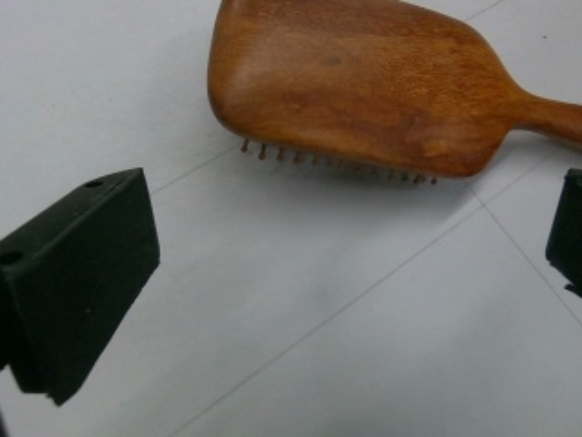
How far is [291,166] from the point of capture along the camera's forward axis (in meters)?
0.196

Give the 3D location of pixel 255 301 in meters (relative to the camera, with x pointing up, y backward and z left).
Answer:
(-0.036, -0.176, 0.015)

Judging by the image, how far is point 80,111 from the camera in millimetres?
203

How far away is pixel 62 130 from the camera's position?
0.200 metres

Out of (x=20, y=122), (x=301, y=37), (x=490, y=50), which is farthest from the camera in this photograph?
(x=20, y=122)

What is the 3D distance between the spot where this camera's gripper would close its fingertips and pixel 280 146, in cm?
5.9

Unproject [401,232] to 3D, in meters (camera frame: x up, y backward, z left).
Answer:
(-0.007, -0.186, -0.053)

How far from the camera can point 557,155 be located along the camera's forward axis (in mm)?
198

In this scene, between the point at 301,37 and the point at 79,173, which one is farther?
the point at 79,173

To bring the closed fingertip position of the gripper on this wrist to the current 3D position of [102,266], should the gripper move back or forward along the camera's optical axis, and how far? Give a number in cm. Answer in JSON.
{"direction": "back", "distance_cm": 3.2}

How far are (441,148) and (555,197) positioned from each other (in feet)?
0.272

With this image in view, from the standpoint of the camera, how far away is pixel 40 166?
195 millimetres

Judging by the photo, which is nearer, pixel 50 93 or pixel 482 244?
pixel 482 244

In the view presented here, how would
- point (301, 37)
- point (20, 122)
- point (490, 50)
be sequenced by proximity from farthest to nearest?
point (20, 122)
point (490, 50)
point (301, 37)

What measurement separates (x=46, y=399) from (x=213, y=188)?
0.354ft

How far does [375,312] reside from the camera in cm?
17.5

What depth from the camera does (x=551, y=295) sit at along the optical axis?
0.177 metres

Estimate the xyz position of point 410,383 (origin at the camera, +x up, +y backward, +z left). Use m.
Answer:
(-0.071, -0.166, -0.052)

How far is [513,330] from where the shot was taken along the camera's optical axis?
0.172 metres

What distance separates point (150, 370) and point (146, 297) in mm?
30

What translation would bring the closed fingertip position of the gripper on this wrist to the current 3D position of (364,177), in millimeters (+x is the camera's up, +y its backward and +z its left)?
(16, -87, -22)

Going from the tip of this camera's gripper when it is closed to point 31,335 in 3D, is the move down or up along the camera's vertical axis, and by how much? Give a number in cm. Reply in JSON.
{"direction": "down", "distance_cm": 2.2}

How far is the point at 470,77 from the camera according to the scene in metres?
0.164

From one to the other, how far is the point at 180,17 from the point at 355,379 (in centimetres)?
20.7

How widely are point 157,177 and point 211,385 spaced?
0.097 meters

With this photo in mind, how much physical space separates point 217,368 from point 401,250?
0.096 metres
